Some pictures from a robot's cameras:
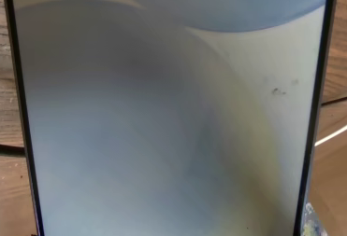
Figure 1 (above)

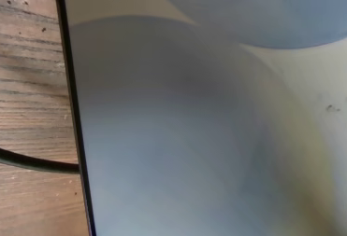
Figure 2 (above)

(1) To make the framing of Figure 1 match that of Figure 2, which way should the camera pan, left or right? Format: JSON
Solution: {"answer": "left"}
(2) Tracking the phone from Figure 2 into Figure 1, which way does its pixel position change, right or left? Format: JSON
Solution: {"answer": "left"}
